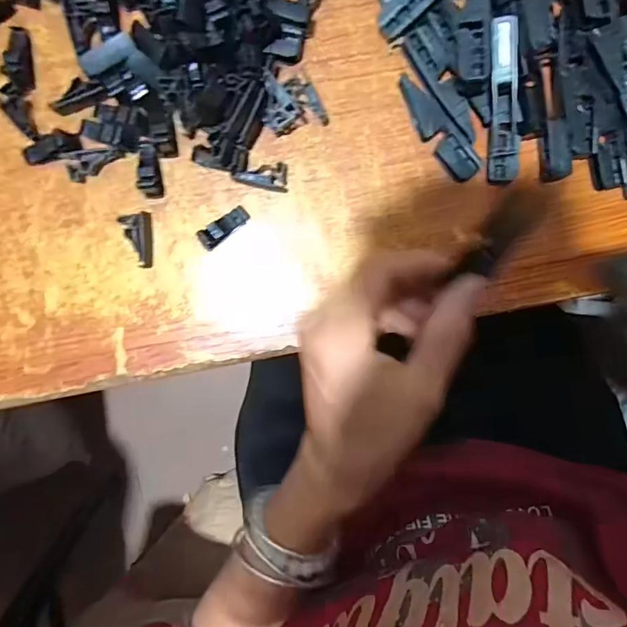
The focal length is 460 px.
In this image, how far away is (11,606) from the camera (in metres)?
0.60

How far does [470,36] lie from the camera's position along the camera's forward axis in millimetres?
230

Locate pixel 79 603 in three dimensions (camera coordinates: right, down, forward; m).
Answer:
(-0.345, 0.431, 0.702)

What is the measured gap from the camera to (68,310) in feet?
0.87

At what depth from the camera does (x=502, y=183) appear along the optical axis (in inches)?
10.03

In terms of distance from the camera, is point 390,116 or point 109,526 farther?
point 109,526

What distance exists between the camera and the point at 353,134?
0.26m

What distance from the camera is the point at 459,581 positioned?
0.684ft

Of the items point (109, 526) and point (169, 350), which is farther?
point (109, 526)

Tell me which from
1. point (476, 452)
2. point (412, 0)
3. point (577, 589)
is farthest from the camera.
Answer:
point (476, 452)

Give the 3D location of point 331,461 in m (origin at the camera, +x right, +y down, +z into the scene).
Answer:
(0.008, 0.065, 0.201)

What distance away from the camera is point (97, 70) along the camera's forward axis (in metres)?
0.25

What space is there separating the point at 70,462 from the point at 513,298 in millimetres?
835

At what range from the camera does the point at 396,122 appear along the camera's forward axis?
258 mm

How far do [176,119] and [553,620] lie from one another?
29.8 centimetres

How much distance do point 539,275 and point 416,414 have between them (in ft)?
0.45

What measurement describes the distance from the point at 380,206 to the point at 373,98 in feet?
0.20

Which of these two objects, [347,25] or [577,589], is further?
[347,25]

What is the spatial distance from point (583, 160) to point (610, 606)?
22.9cm

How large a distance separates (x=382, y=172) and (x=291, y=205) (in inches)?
2.21

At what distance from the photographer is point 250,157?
0.26 meters

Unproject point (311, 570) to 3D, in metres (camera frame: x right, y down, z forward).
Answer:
(-0.001, 0.133, 0.236)

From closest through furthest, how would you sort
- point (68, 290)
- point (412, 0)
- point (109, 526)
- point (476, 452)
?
point (412, 0) → point (68, 290) → point (476, 452) → point (109, 526)
